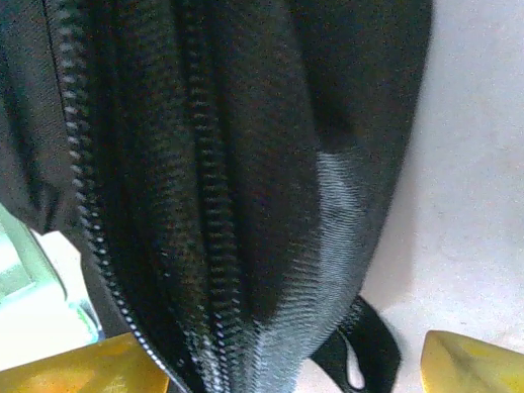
1. Verify: TCP axis passes within 0.9 inches of the narrow black strap.
No
2. How far apart sideways are the gripper tips and the large black soft fabric backpack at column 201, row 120, and in what direction? I need it in inches. Just the number. Use signs: + is right.
-0.6
3. If the end effector travels 0.8 inches straight along where it's pointed, does it stop short of the narrow black strap?
Yes
